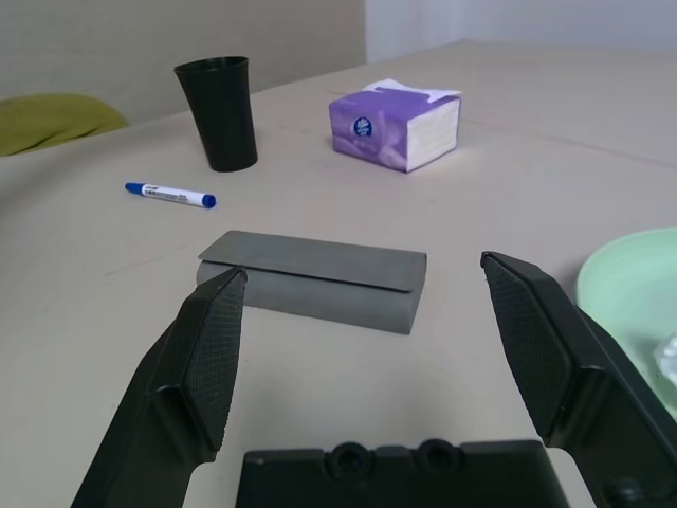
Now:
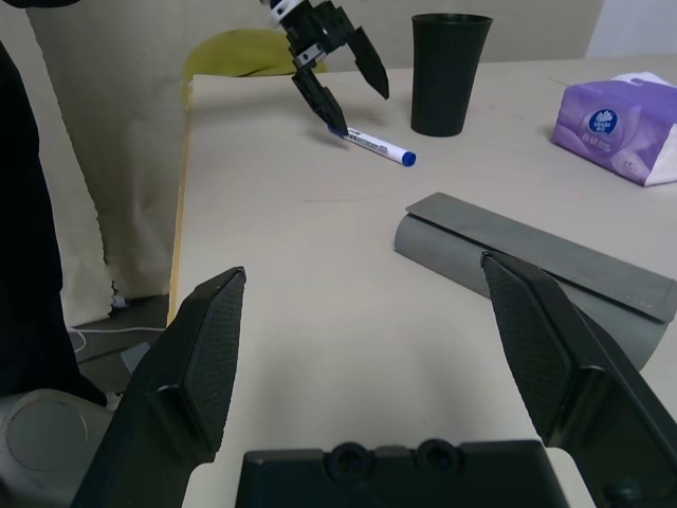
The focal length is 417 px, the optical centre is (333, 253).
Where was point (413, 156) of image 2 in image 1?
[211, 197]
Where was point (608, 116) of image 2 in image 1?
[365, 123]
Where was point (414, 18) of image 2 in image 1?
[176, 70]
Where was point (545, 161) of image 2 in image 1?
[330, 170]
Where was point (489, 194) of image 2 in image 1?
[285, 214]
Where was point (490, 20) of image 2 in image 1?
[246, 60]
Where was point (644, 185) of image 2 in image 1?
[407, 172]
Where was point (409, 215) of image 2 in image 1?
[204, 262]
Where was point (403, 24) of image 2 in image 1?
hidden
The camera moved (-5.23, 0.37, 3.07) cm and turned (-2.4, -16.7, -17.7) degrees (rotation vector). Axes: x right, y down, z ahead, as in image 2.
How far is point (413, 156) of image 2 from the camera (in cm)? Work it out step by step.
Same point in image 1: (211, 197)
Lens distortion: small
Corrected for the turn = (211, 197) rotated by (2.4, 16.7, 17.7) degrees = (358, 166)
Parallax in x = 358 - 413 = -55 px
Pixels from centre = 358 - 333 = 25 px
Depth = (focal length * move right - pixels from centre * move ahead) / parallax = (417 * (-5.23) - 25 * 3.07) / (-55) = (-2180.91 - 76.75) / (-55) = -2257.66 / (-55) = 41.0 cm
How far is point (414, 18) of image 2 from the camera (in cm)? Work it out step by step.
Same point in image 1: (176, 70)
Lens distortion: small
Corrected for the turn = (176, 70) rotated by (2.4, 16.7, 17.7) degrees = (363, 38)
Parallax in x = 363 - 414 = -51 px
Pixels from centre = 363 - 333 = 30 px
Depth = (focal length * move right - pixels from centre * move ahead) / parallax = (417 * (-5.23) - 30 * 3.07) / (-51) = (-2180.91 - 92.1) / (-51) = -2273.01 / (-51) = 44.6 cm
